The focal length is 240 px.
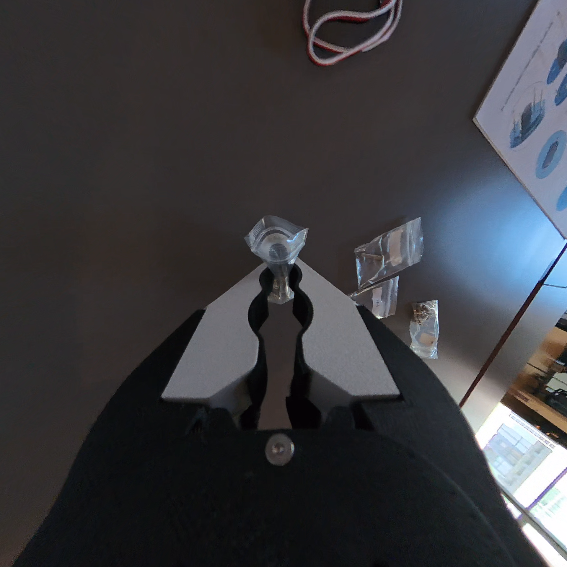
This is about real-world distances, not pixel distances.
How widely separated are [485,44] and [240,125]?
0.569 ft

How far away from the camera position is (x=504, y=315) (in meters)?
0.333

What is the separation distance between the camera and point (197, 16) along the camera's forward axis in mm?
99

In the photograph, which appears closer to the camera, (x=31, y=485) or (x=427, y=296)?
(x=31, y=485)

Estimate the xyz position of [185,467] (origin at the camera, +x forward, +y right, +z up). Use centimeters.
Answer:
(4.8, -2.0, -3.7)

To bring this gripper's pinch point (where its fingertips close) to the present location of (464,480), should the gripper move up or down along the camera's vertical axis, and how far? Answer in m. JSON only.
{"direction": "down", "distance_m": 0.054}

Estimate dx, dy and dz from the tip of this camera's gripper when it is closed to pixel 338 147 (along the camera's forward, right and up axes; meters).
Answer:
(-0.009, 0.035, 0.069)

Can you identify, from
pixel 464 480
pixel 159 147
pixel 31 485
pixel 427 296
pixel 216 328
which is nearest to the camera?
pixel 464 480

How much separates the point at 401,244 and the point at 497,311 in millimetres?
240

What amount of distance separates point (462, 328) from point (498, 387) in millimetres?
284

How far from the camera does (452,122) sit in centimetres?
16.9

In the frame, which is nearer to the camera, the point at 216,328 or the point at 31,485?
the point at 216,328

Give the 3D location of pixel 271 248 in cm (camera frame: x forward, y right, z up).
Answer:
(11.7, -0.6, 1.7)

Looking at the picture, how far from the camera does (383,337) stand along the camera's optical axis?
8.2cm

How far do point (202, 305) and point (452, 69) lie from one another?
22.0 cm

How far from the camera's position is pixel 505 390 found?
0.477 m

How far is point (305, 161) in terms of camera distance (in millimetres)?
140

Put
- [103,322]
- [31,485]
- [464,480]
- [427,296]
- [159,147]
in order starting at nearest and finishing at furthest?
[464,480]
[159,147]
[103,322]
[31,485]
[427,296]

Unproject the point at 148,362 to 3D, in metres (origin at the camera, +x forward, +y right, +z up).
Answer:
(0.074, -0.042, -0.024)

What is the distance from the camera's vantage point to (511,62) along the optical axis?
6.56 inches

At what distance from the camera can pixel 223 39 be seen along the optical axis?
105mm

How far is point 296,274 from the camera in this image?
121 mm

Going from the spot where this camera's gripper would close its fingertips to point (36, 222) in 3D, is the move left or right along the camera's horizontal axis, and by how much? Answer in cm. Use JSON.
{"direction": "left", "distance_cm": 10.8}

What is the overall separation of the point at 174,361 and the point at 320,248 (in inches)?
4.81

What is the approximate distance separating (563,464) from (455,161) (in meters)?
3.978

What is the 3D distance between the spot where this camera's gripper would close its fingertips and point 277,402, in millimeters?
139

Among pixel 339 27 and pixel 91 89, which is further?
pixel 339 27
